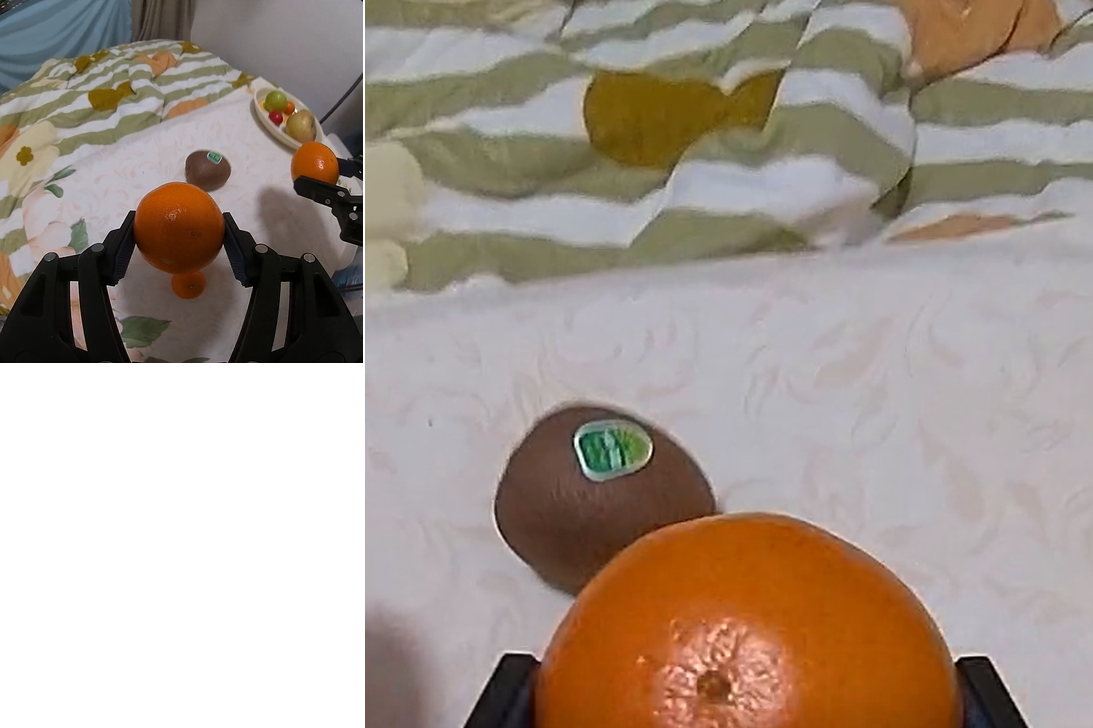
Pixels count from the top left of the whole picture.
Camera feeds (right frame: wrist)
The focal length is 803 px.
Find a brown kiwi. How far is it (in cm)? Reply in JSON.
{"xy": [603, 510], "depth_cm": 21.1}
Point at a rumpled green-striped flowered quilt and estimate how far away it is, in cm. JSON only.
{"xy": [610, 132], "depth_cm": 62.3}
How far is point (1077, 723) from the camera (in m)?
0.201
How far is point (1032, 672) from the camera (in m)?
0.211
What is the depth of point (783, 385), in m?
0.272
